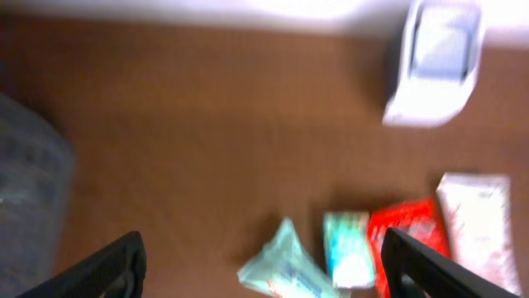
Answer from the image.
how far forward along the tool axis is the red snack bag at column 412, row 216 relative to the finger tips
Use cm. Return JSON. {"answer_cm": 17.9}
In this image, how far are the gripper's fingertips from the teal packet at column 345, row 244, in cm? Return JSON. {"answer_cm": 23.9}
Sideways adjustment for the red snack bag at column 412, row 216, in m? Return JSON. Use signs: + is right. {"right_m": 0.174}
